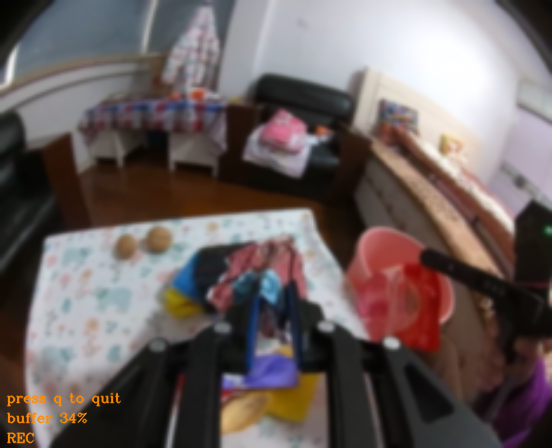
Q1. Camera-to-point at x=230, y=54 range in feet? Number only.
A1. 4.3

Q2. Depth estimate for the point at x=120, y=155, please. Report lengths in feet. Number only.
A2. 4.4

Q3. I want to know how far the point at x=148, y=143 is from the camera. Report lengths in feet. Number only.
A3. 5.5

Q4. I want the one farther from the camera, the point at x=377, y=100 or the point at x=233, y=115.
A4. point at x=377, y=100

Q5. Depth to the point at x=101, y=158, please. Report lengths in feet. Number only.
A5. 4.8

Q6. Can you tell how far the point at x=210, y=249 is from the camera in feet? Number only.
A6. 0.8

